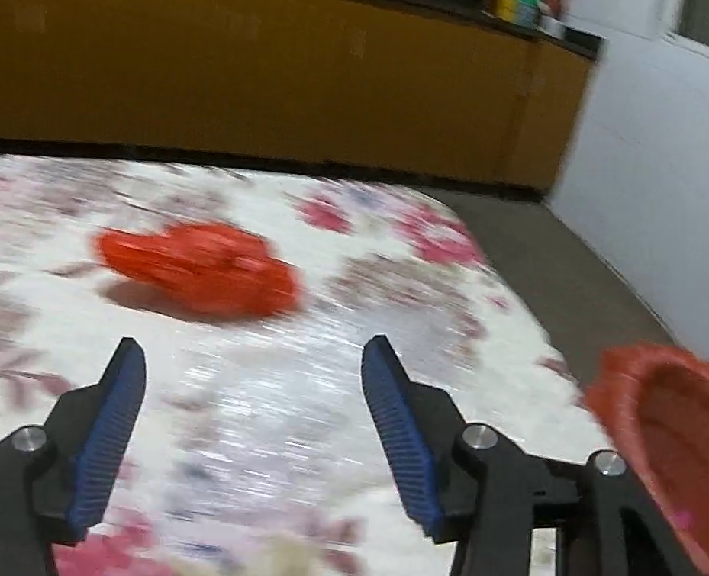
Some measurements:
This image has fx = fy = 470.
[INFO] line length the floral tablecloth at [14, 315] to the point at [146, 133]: 148.3 centimetres
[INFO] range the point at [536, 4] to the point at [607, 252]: 117.9 centimetres
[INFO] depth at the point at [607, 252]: 182.5 centimetres
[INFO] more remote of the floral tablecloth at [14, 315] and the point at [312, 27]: the point at [312, 27]
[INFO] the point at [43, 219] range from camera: 33.9 centimetres
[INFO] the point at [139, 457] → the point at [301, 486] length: 8.4 centimetres
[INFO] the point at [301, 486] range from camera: 22.6 centimetres
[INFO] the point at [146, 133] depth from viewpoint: 151.0 centimetres
